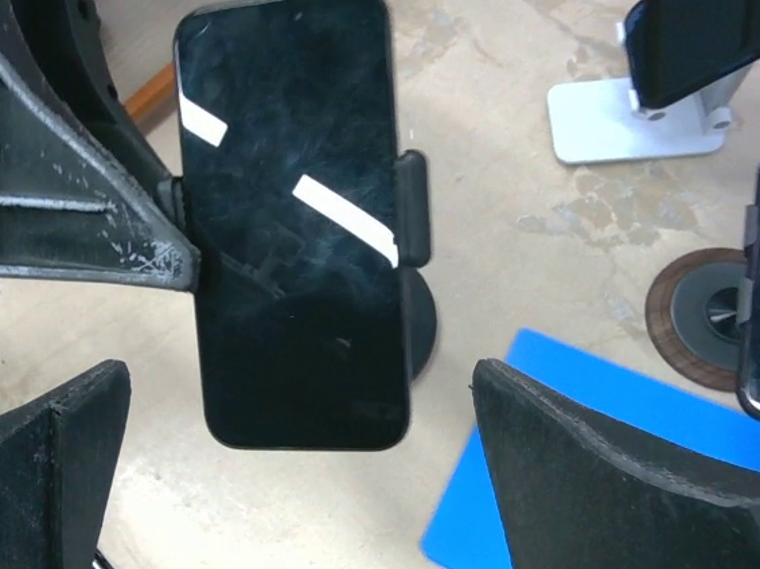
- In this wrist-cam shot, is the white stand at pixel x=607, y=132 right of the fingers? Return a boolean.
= true
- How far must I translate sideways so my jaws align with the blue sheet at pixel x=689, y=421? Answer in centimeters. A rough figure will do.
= right: 23
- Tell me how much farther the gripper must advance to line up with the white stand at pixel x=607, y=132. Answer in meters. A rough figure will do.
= 0.27
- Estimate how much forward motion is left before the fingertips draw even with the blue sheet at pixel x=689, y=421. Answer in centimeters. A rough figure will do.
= 8
